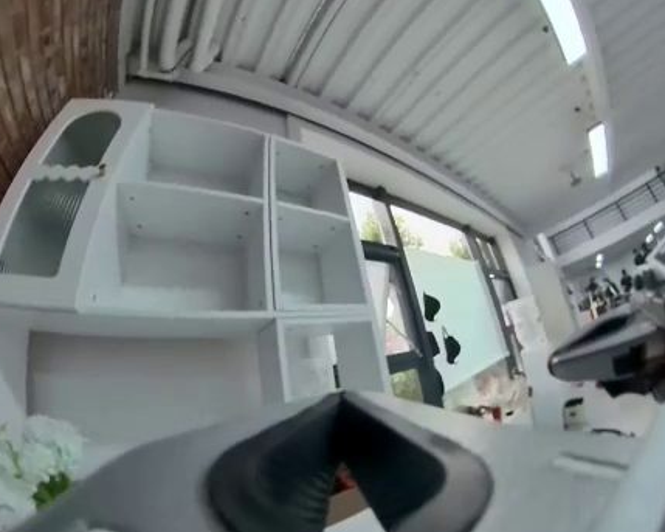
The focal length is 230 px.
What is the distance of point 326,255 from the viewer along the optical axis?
86.6cm

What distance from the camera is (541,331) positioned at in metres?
1.710

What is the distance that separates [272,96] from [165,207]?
1159 millimetres

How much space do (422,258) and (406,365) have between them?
40.26 inches

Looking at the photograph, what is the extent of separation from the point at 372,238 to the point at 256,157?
125.2cm

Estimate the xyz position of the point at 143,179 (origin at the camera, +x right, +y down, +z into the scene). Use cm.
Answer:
(-62.4, -29.6, 62.9)

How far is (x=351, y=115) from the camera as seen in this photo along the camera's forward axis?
5.246 ft

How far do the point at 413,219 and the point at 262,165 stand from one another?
6.291ft

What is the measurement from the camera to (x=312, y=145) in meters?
1.546

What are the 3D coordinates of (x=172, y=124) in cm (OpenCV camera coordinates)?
(-50.7, -45.9, 60.3)

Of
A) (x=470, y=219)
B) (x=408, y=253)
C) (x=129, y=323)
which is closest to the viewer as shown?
(x=129, y=323)

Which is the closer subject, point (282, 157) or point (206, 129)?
point (206, 129)

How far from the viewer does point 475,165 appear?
224.7cm

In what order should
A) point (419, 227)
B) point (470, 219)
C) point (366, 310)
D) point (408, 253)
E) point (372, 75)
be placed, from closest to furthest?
1. point (366, 310)
2. point (372, 75)
3. point (408, 253)
4. point (419, 227)
5. point (470, 219)

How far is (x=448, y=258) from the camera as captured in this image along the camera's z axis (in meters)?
2.319

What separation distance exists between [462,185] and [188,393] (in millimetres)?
2859

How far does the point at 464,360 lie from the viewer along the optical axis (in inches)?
71.36

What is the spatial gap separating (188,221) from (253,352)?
17.61 inches

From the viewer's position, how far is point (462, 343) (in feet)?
6.226

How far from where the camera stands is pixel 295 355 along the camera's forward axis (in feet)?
2.519

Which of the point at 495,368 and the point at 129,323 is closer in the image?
the point at 129,323

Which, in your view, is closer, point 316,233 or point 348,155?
point 316,233

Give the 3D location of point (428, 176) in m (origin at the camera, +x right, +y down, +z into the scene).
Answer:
(0.920, -0.872, 2.094)
